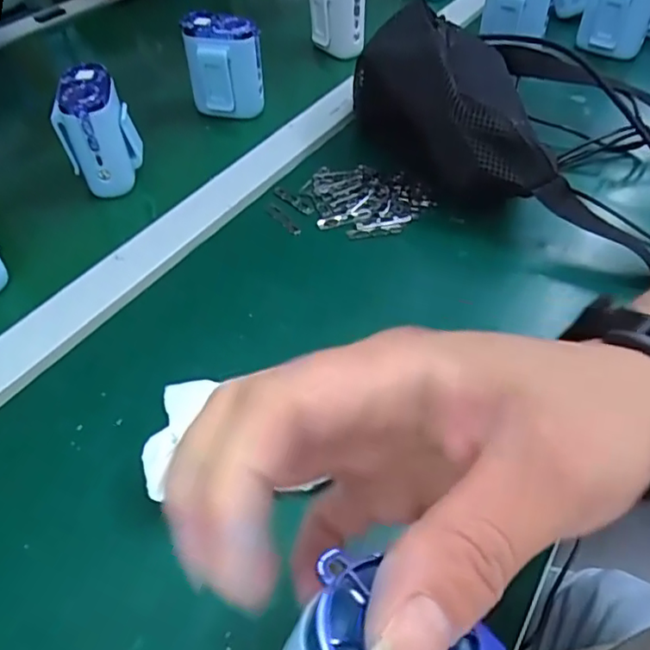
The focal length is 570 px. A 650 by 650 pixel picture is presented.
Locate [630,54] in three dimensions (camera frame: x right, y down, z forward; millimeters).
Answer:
(338, -299, 631)

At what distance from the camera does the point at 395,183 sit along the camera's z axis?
0.471 m

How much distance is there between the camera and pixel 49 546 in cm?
27.9

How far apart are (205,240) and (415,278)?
0.160m

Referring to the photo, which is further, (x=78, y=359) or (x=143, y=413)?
(x=78, y=359)

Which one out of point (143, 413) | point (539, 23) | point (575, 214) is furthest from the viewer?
point (539, 23)

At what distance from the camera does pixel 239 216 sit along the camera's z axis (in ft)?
1.478

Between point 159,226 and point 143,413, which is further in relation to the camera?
point 159,226

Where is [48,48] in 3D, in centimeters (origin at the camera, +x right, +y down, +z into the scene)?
(-38.9, -38.9, 80.2)

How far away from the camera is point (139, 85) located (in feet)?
2.811

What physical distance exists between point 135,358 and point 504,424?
27.5cm

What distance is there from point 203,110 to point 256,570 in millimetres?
523

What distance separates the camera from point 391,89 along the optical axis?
1.476ft

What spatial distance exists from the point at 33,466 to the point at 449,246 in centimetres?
30.7

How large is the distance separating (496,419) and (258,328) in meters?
0.252

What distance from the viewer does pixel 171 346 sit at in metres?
0.361

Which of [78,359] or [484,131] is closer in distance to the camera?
[78,359]

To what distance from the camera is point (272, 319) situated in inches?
14.85

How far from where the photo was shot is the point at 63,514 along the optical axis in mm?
288

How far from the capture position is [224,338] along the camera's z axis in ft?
1.203

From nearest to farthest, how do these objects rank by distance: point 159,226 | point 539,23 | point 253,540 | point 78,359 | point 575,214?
point 253,540 < point 78,359 < point 575,214 < point 159,226 < point 539,23

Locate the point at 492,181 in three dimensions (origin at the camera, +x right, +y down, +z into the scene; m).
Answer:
(0.121, -0.103, 0.411)

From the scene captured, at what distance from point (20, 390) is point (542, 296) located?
351 millimetres
